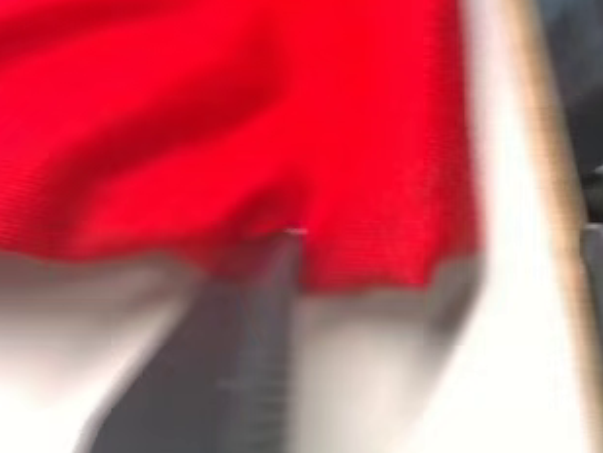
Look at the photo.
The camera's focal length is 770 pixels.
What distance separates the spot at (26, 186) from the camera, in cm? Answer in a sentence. Along the camera's viewing axis, the spot at (26, 186) is 9.6 cm out.
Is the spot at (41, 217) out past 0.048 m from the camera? yes
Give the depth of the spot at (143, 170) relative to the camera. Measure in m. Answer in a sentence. From the viewpoint of this photo, the spot at (143, 170) is 0.101 m away.
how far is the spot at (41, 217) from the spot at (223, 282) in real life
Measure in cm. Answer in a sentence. The real-world distance between the spot at (223, 282) and the spot at (41, 217) is approximately 2.8 cm.
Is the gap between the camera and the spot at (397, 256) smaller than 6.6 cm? no
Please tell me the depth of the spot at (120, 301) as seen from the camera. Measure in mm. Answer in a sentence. The spot at (120, 301) is at a depth of 100 mm.
